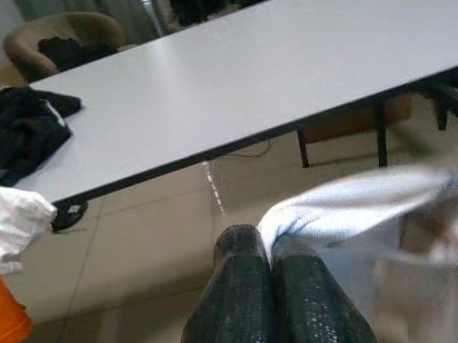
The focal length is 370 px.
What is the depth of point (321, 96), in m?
0.491
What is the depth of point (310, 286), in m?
0.068
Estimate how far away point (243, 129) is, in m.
0.481
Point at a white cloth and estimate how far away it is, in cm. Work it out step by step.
Position in the image: (16, 216)
Endpoints: (17, 190), (17, 271)
Apparent size = 271 − 190 = 81 px
Physical size ≈ 11.1 cm
Distance from the camera = focal length × physical size / apparent size = 370 × 11.1 / 81 = 50.7 cm
